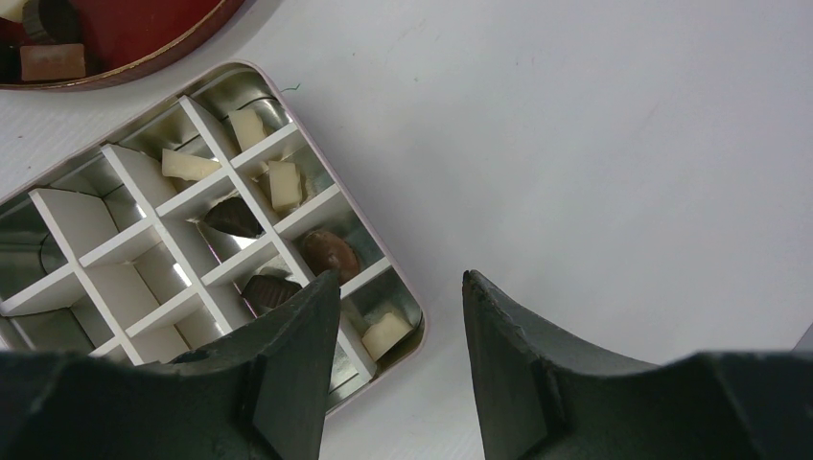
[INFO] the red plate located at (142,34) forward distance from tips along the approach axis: 185 mm
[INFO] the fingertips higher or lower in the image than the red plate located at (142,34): lower
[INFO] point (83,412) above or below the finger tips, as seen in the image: below
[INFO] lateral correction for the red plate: left
